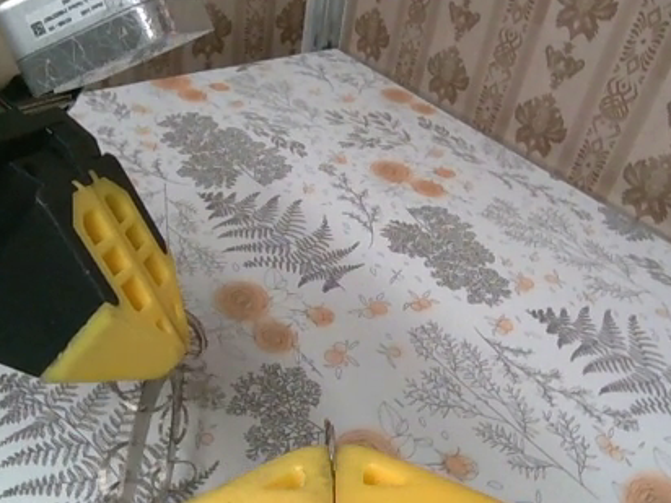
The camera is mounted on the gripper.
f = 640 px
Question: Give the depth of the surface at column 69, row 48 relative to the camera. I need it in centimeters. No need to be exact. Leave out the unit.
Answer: 15

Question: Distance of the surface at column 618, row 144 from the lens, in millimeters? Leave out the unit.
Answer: 649

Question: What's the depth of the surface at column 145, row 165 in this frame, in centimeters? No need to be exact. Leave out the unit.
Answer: 57

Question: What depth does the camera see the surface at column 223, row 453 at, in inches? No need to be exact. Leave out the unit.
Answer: 14

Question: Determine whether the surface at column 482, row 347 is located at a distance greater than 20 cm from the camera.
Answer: Yes

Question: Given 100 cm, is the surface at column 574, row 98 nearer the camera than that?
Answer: Yes

